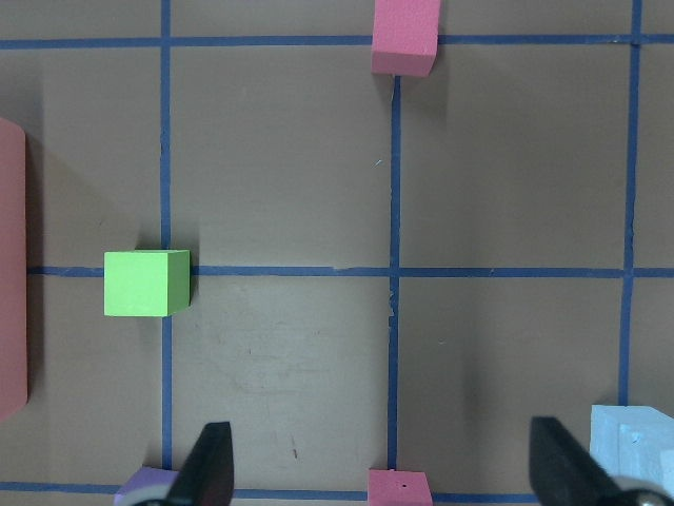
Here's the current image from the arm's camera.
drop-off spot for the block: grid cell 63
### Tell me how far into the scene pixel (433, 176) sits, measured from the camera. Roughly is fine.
508 millimetres

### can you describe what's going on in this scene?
a gripper is looking down at a grey-brown surface marked with a grid of blue lines. several coloured blocks sit around the grid, including green, pink, purple and light blue ones. the dark gripper fingers poke in at the bottom of the view.

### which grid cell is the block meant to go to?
grid cell 63

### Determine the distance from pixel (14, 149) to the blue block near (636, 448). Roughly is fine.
670 millimetres

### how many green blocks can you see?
just one

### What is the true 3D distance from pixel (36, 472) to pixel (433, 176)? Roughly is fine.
535 millimetres

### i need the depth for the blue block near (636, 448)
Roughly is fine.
439 millimetres

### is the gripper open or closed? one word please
open

